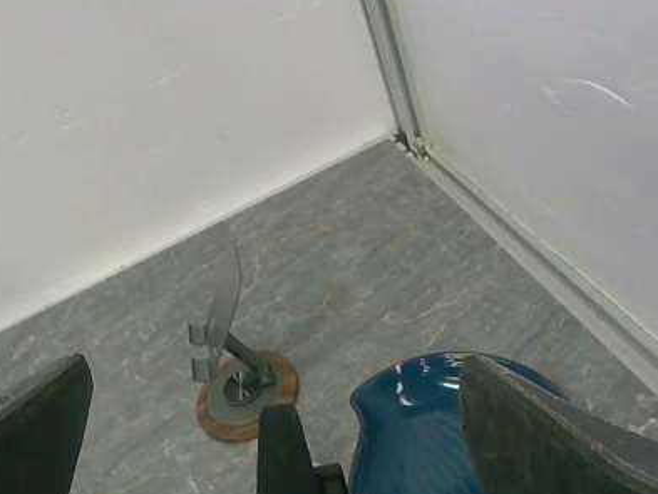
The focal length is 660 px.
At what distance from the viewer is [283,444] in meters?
0.211

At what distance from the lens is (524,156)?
23.50 inches

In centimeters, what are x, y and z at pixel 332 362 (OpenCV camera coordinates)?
(0.2, 9.9, 56.1)

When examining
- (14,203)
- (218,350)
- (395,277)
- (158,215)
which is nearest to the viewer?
(218,350)

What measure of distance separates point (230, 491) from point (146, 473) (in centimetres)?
8.5

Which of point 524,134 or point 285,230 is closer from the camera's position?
point 524,134

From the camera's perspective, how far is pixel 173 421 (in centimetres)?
56.6

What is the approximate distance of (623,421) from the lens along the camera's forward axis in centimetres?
44.0

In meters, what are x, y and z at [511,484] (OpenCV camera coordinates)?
(0.032, 0.042, 0.117)

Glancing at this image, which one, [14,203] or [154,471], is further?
[14,203]

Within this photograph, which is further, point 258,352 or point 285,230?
point 285,230

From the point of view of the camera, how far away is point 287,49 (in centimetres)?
74.8

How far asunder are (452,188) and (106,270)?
42.3 centimetres

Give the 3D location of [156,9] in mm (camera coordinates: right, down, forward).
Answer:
(-180, -247, 679)

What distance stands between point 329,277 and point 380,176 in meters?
0.159

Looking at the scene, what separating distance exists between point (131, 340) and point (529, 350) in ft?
1.295

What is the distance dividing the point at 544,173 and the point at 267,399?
0.305 m

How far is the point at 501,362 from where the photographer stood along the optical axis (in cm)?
47.9

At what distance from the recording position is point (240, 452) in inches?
20.37

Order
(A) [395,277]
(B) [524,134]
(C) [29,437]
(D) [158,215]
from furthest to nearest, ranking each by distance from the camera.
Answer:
(D) [158,215] → (A) [395,277] → (B) [524,134] → (C) [29,437]

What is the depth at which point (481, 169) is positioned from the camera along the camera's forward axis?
70.7cm

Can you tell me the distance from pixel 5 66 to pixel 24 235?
0.198 metres

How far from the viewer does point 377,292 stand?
0.608 meters
